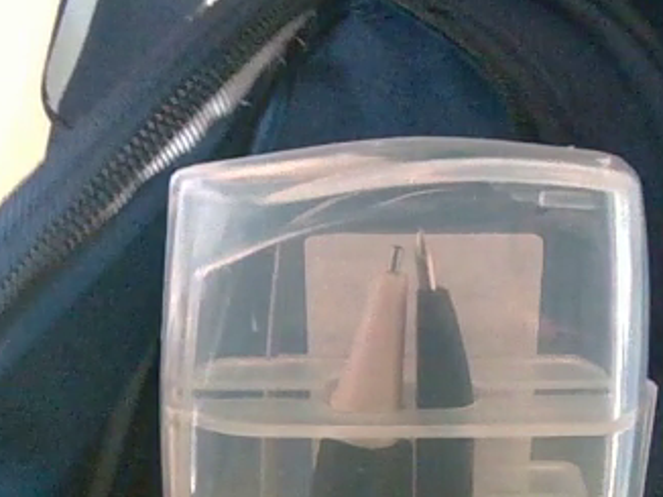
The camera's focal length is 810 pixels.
How far off is the point at column 356, row 487 from whoever took this picture?
(A) 13 cm
(B) 7 cm
B
Length of the straight line joining the point at column 356, row 487 and the point at column 509, row 341?
(A) 2 cm
(B) 3 cm
(C) 5 cm
(D) 7 cm
A
Measure the straight-line distance from the point at column 84, row 72 to the point at column 5, row 53.
(A) 15 cm
(B) 9 cm
(C) 3 cm
(D) 6 cm
A
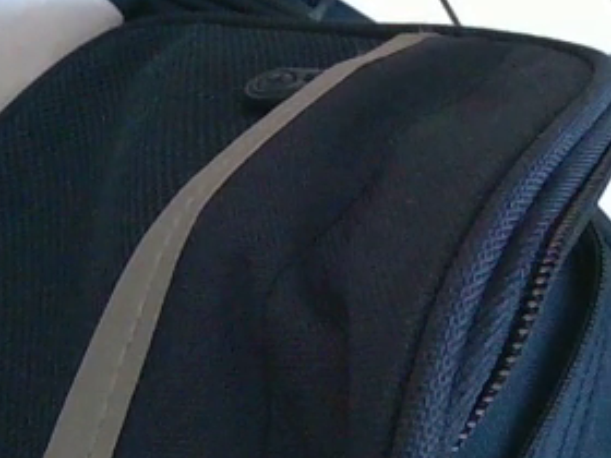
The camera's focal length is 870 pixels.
How far off is the point at column 424, row 249 from whoever took this picture?
(A) 13 cm
(B) 9 cm
(C) 18 cm
B
Length of the straight line joining the point at column 424, row 249 and the point at column 411, row 448? A rough figure will do.
2 cm
Measure the straight-line distance from the point at column 598, row 42 to the point at column 411, row 280.
(A) 3 cm
(B) 17 cm
(C) 8 cm
(D) 36 cm
D
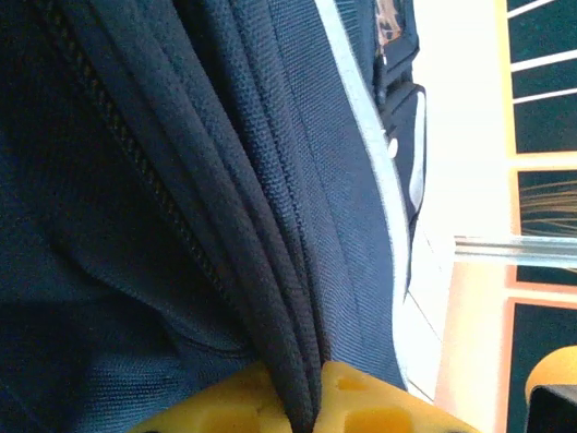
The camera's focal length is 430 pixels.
How far off is the point at column 106, row 416 from whoever took this picture?
(A) 9 cm
(B) 16 cm
(C) 27 cm
A
Length of the straight line joining the point at column 13, row 281 and the point at column 106, row 416?
(A) 4 cm
(B) 8 cm
A
Measure the straight-line distance from the point at column 333, row 424 to the point at column 221, row 225.
(A) 4 cm
(B) 7 cm
A
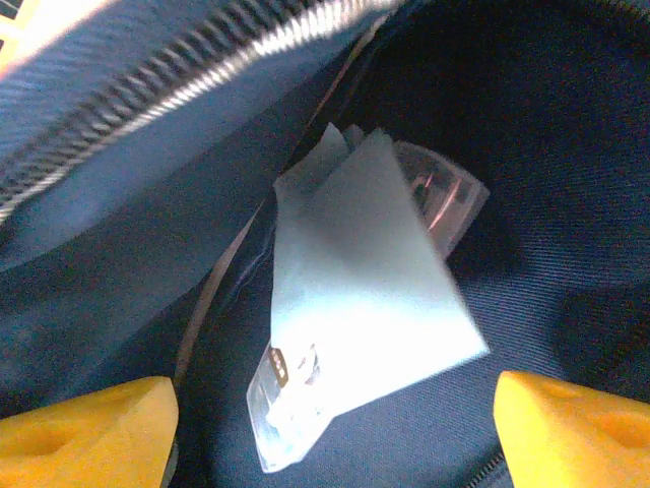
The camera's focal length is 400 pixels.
How far off is the point at column 548, row 409 from whoever took this picture?
(A) 12 cm
(B) 7 cm
B
Length of the straight line joining the point at column 142, row 405 and the point at column 626, row 430?
(A) 9 cm
(B) 14 cm
A
Measure the straight-line distance from the point at column 77, row 472 to the point at column 607, row 416.
(A) 9 cm
(B) 16 cm
(C) 3 cm
(D) 5 cm
A
